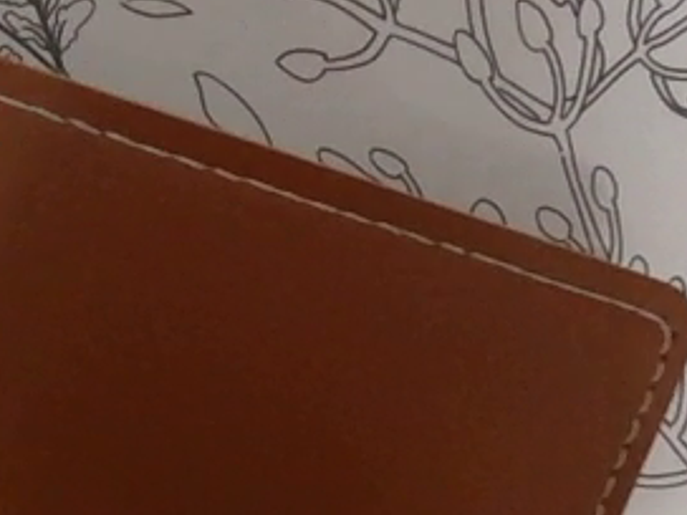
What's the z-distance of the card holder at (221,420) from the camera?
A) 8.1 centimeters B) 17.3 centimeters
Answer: A
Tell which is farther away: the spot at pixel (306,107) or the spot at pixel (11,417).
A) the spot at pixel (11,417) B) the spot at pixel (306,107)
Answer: B
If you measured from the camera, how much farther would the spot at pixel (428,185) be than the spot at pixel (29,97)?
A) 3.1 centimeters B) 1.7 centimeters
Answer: A
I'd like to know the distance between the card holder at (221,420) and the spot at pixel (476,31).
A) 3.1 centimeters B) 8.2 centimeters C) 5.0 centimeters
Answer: C
